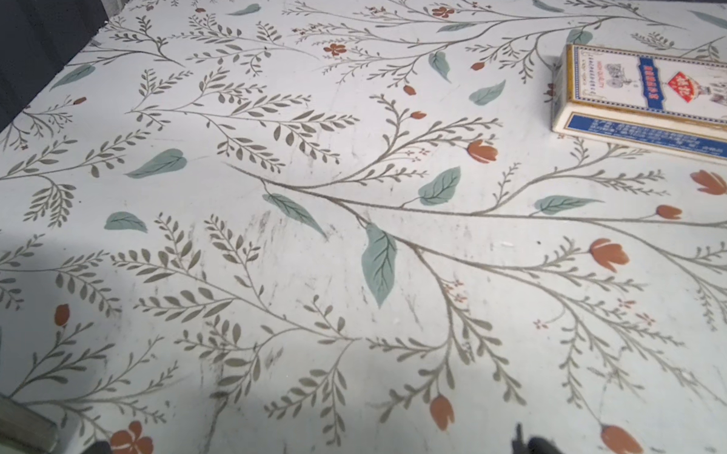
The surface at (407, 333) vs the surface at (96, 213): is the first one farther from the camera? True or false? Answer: false
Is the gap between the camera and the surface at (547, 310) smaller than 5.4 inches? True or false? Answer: false
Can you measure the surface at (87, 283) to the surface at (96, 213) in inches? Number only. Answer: 1.5
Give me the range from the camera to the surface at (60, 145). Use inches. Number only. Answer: 8.5
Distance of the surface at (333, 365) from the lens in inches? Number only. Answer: 6.0
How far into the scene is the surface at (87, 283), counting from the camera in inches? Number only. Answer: 6.5
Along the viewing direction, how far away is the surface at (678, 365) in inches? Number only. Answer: 6.3
